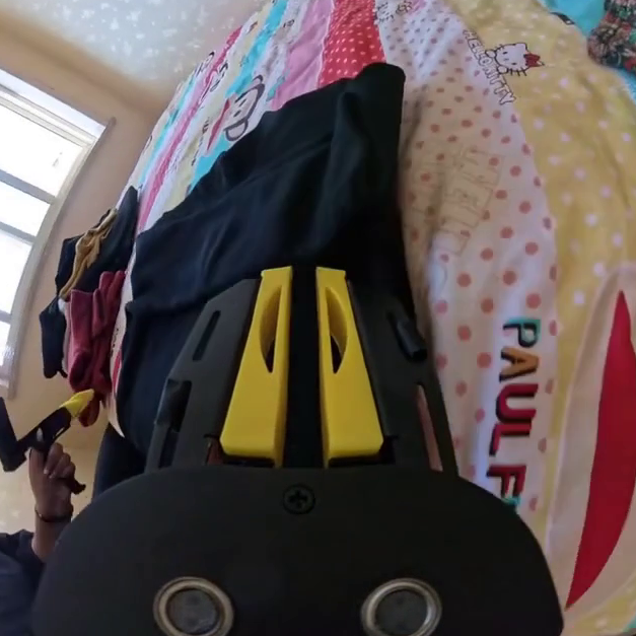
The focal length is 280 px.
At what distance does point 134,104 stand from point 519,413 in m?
2.484

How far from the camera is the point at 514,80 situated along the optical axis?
154 millimetres

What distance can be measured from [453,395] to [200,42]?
192.6 centimetres

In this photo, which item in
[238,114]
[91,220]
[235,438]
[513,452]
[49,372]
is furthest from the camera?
[91,220]

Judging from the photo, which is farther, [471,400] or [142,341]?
[142,341]

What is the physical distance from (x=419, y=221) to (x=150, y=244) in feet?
1.382

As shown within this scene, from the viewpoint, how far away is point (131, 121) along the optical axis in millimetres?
1428

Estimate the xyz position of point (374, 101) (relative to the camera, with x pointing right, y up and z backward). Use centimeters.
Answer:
(4.8, 16.8, -18.1)

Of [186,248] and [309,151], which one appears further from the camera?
[186,248]

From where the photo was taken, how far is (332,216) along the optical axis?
0.196 metres

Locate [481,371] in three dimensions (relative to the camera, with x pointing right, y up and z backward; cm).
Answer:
(9.1, -3.2, -14.5)

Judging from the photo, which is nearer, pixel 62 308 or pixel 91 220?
pixel 62 308

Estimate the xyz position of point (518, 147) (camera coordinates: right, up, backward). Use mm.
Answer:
(149, 117, -153)

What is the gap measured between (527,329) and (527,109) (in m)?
0.171

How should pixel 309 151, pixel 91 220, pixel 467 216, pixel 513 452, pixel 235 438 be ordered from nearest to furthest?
1. pixel 235 438
2. pixel 513 452
3. pixel 467 216
4. pixel 309 151
5. pixel 91 220

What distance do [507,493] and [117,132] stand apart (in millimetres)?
2364

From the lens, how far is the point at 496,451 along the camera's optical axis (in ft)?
0.423

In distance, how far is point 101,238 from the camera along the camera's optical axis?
719mm

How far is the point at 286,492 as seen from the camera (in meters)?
0.051

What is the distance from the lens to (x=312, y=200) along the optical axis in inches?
8.97

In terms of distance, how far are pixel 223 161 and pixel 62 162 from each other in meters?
2.064

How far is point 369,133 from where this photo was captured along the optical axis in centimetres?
18.3

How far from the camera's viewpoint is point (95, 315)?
519 millimetres
